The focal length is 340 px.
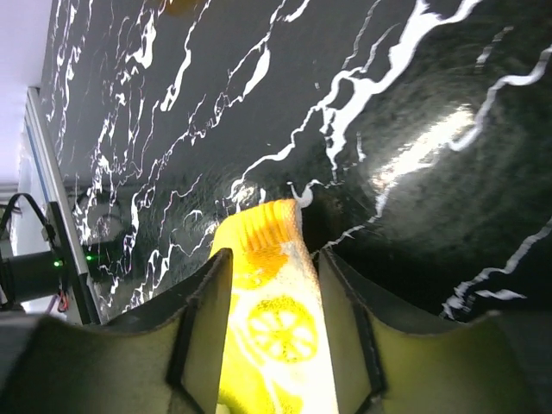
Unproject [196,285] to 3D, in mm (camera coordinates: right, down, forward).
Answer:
(-25, 22, 100)

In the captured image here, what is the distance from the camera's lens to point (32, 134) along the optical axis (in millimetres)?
545

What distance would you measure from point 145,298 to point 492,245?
280mm

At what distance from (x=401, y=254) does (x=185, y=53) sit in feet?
0.593

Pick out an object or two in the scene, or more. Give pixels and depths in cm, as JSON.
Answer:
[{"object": "shiny black counter", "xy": [414, 155], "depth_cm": 12.0}]

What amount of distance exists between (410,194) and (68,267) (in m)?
0.471

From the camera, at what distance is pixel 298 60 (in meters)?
0.152

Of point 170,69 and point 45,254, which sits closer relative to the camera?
point 170,69

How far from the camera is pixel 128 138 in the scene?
0.955ft

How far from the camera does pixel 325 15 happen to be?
13.9 cm

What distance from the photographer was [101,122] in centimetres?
33.5

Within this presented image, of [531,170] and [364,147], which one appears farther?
[364,147]

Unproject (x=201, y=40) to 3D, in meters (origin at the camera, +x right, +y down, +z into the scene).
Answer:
(-0.047, -0.102, 0.202)

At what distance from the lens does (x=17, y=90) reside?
1.783 ft

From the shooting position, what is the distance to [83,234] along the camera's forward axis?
16.51 inches

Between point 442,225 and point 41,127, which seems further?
point 41,127

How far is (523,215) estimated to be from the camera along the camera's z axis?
9.9 cm

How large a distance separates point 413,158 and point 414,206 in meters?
0.017
